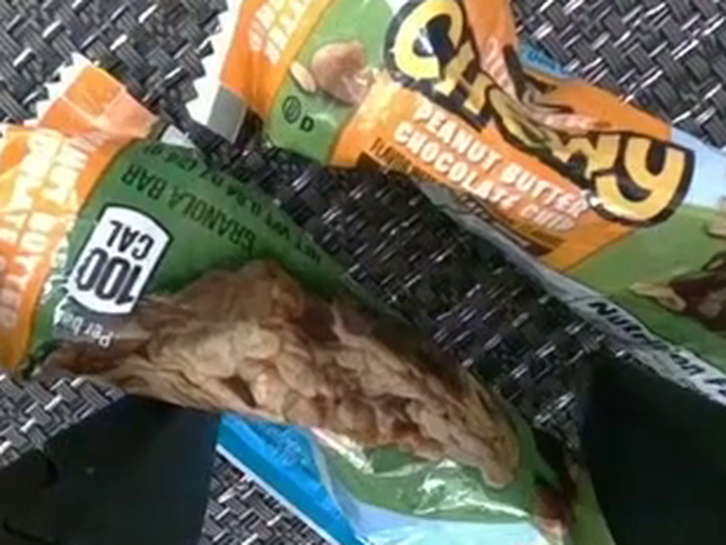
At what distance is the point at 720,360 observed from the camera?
3.75 inches

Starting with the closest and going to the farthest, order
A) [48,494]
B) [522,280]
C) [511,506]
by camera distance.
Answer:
[48,494], [511,506], [522,280]

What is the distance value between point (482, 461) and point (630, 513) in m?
0.02

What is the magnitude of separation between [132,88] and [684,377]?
0.271 ft

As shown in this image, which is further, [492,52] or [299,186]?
[299,186]

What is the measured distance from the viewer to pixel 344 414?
0.270 feet

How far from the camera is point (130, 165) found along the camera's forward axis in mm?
77

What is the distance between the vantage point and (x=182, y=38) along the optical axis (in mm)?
94

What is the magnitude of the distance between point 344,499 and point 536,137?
46 mm

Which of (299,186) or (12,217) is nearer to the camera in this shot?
(12,217)

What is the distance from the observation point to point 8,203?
74 mm

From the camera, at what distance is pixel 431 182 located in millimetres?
82

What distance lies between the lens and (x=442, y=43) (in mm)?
78

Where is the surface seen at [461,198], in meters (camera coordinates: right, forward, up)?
(0.010, 0.082, 0.008)

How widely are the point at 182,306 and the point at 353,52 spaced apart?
0.03 metres

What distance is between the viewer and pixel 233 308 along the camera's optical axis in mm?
80

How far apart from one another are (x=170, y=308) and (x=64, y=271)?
0.45 inches

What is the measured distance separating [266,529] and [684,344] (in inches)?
2.54

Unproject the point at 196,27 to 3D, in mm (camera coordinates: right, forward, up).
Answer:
(-21, 94, 31)

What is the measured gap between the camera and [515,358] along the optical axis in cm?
11.4

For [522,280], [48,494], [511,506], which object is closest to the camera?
[48,494]

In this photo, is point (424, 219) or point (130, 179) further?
point (424, 219)

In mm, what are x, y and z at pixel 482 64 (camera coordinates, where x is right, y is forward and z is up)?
(12, 81, 22)
